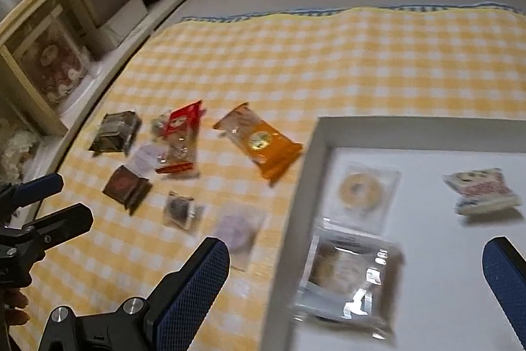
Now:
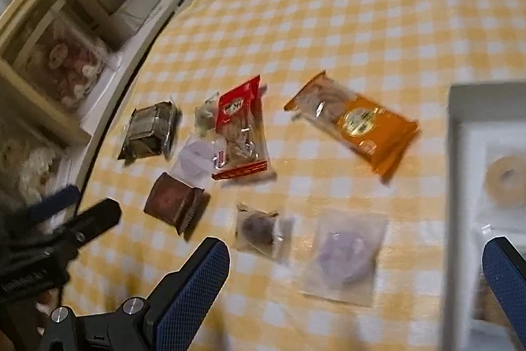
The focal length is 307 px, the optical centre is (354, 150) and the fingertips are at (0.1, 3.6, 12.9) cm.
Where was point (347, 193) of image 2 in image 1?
[244, 191]
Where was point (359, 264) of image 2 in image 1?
[240, 240]
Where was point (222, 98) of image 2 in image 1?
[172, 114]
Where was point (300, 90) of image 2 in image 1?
[226, 114]
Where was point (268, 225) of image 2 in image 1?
[186, 205]
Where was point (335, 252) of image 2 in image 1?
[226, 229]
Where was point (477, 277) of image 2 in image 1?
[313, 255]
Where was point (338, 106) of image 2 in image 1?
[248, 128]
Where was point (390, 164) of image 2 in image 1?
[275, 173]
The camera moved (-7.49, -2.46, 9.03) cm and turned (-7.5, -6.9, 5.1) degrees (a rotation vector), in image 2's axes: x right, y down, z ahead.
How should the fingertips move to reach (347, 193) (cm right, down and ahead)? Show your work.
Match in image 1: (244, 191)
Lens distortion: too large to triangulate
Estimated depth ≈ 25.1 cm
Right of the camera = (x − centre x) × depth / focal length = (347 − 354) × 25.1 / 307 = -0.6 cm
Down from the camera = (y − centre y) × depth / focal length = (193 − 150) × 25.1 / 307 = 3.5 cm
From the fingertips = (right, down, depth) − fingertips = (-0.6, 3.5, 25.1) − (0.1, 3.6, 12.9) = (-0.7, -0.1, 12.2) cm
Between the fingers? no
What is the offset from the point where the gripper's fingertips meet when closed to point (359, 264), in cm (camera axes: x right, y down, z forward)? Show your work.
Match in image 1: (240, 240)
Lens distortion: too large to triangulate
Estimated depth ≈ 21.5 cm
Right of the camera ≈ 0.3 cm
Down from the camera ≈ 8.4 cm
From the fingertips = (right, down, depth) − fingertips = (0.3, 8.4, 21.5) − (0.1, 3.6, 12.9) = (0.2, 4.8, 8.6) cm
Between the fingers? no
